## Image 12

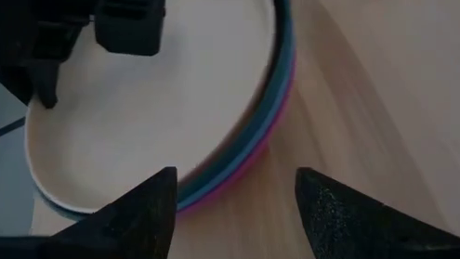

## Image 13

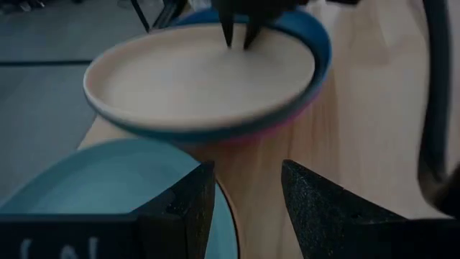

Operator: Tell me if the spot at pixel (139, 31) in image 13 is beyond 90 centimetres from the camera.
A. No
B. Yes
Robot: B. Yes
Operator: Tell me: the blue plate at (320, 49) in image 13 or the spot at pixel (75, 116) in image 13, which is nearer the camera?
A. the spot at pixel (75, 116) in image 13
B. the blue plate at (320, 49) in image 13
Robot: B. the blue plate at (320, 49) in image 13
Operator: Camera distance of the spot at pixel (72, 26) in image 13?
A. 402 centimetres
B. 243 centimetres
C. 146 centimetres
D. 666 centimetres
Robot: B. 243 centimetres
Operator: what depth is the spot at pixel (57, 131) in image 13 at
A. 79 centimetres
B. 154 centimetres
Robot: B. 154 centimetres
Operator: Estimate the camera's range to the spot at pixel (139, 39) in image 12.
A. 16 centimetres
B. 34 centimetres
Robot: A. 16 centimetres
